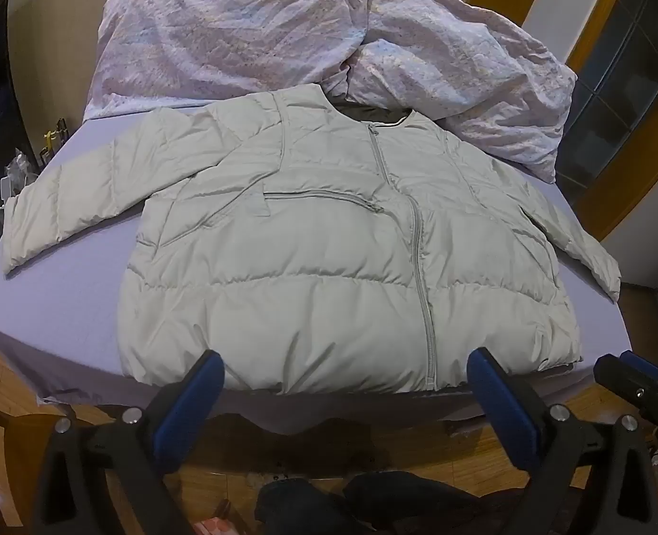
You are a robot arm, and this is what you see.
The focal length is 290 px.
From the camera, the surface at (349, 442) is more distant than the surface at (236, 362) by 66.6 cm.
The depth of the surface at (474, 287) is 28.1 cm.
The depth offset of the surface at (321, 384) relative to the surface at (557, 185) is -101.4 cm.
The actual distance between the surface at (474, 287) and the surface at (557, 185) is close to 153.6 cm.
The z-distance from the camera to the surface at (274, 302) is 22.4 cm.
